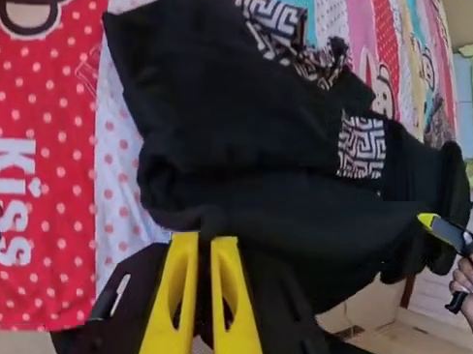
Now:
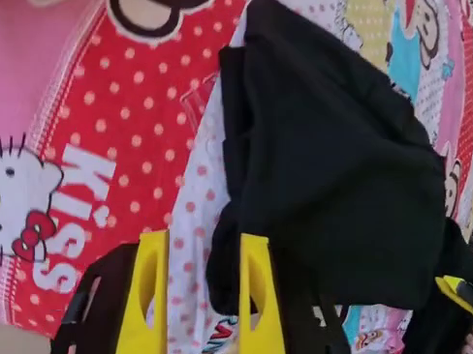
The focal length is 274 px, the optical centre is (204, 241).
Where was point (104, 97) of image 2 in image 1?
[12, 91]
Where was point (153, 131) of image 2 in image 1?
[59, 105]
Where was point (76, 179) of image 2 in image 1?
[7, 163]
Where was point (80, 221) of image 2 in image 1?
[20, 197]
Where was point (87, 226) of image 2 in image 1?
[26, 199]
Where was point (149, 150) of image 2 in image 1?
[60, 121]
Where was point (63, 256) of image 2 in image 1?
[14, 231]
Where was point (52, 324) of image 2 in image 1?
[28, 299]
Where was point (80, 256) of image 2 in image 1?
[28, 227]
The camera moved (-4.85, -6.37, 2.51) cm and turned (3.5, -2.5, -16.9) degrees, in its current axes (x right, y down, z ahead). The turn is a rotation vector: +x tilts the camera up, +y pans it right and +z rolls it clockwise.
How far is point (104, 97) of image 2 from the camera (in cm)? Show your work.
In image 1: (12, 91)
Lens distortion: too large to triangulate
Depth by eye ~ 20.5 cm
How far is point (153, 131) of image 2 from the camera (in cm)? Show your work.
In image 1: (59, 105)
Lens distortion: too large to triangulate
Depth by eye ~ 22.9 cm
